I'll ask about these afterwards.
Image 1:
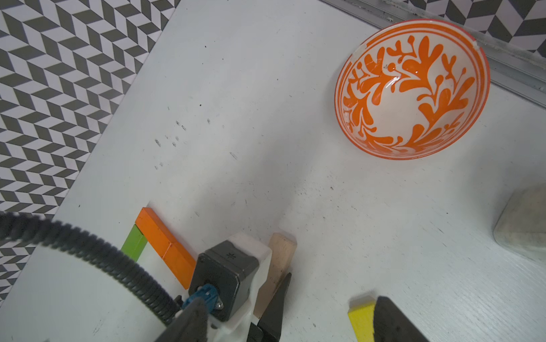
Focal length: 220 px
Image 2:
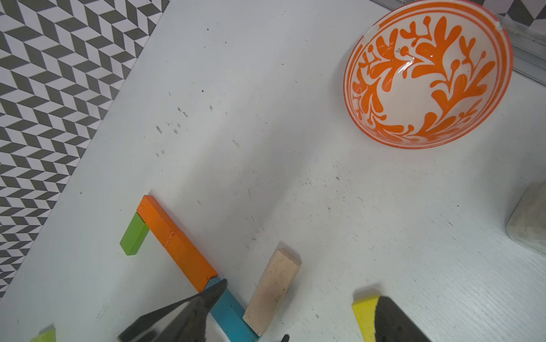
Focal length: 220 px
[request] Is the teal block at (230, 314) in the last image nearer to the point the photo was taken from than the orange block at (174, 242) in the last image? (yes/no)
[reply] yes
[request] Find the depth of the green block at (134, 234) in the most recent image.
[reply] 34.8 cm
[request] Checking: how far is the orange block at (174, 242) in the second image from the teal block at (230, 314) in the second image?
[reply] 11.9 cm
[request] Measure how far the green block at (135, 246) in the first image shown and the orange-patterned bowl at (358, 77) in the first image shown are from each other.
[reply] 38.2 cm
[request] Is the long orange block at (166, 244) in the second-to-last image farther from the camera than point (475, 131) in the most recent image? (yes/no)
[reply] yes
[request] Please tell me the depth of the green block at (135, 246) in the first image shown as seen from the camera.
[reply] 34.7 cm
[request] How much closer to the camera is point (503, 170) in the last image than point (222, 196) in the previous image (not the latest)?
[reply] 12.2 cm
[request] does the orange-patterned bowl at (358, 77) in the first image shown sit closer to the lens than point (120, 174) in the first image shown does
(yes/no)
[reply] yes
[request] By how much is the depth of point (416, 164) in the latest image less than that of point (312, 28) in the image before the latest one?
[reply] 8.9 cm
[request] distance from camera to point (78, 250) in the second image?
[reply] 42.0 cm
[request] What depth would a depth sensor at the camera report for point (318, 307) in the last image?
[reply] 22.8 cm
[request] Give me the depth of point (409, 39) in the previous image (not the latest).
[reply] 22.4 cm
